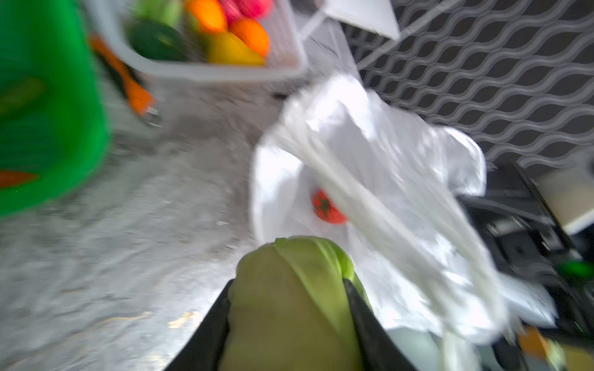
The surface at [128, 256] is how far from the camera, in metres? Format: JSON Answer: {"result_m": 0.243}
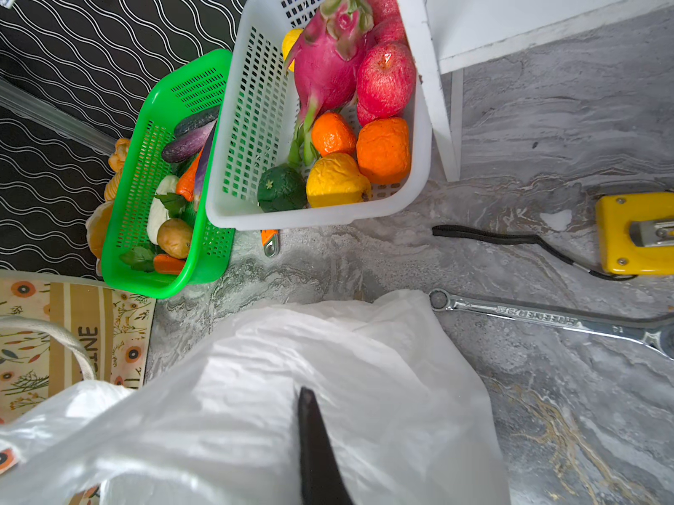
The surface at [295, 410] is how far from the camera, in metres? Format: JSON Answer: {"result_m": 0.087}
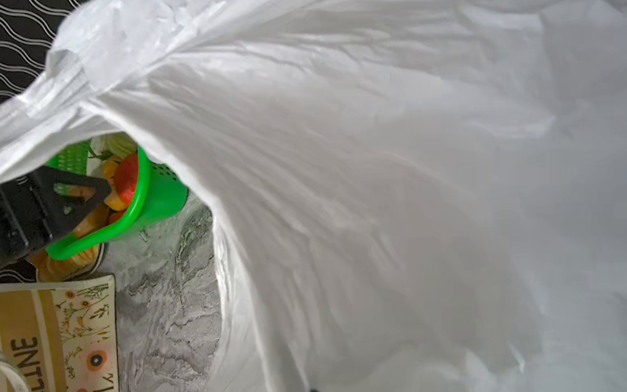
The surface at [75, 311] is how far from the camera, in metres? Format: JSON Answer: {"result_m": 0.539}
